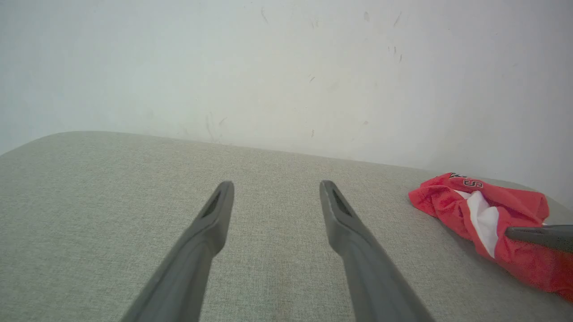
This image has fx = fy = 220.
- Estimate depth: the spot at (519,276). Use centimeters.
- 20.6 cm
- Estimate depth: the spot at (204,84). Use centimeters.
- 50.2 cm
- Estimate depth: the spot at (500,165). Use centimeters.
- 61.0 cm
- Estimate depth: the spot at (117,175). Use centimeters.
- 28.7 cm
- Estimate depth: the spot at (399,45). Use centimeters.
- 45.6 cm
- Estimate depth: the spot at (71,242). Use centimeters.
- 19.4 cm
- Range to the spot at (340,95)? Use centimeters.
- 51.2 cm
